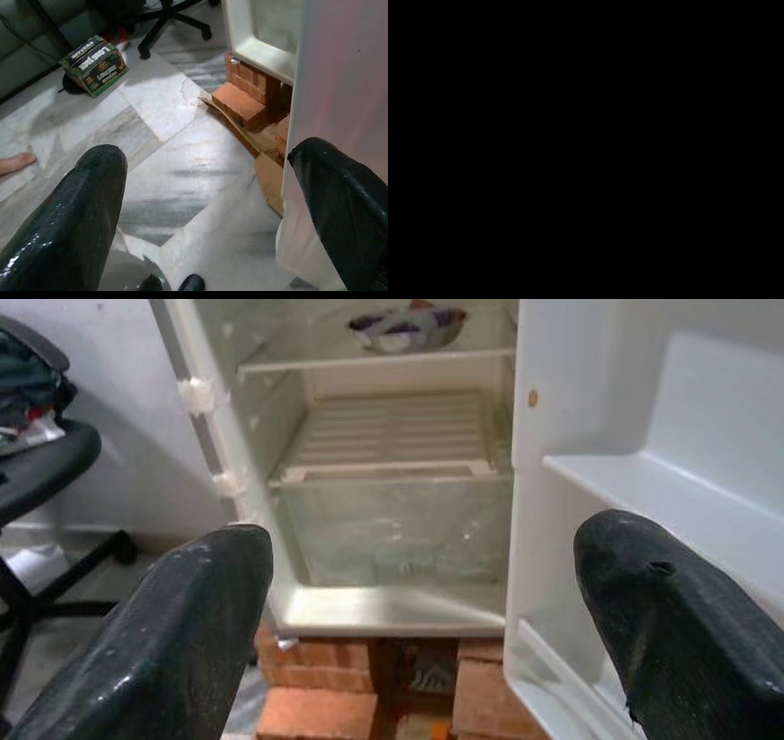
depth order the marble floor at (x=151, y=181) vs the green box at (x=94, y=59) - farther: the green box
the spot at pixel (x=79, y=83) depth: 1.26 meters
the spot at pixel (x=318, y=207) camera depth: 0.09 meters
closer to viewer the spot at pixel (x=243, y=276) vs the spot at pixel (x=214, y=76): the spot at pixel (x=243, y=276)
depth order the spot at pixel (x=114, y=112) vs the spot at pixel (x=336, y=254) - farther: the spot at pixel (x=114, y=112)
the spot at pixel (x=158, y=153) z-depth: 1.01 meters
estimated 3D distance, the green box at (x=94, y=59) to the spot at pixel (x=336, y=254): 1.32 meters
true distance the marble floor at (x=151, y=181) to the spot at pixel (x=318, y=207): 0.90 meters
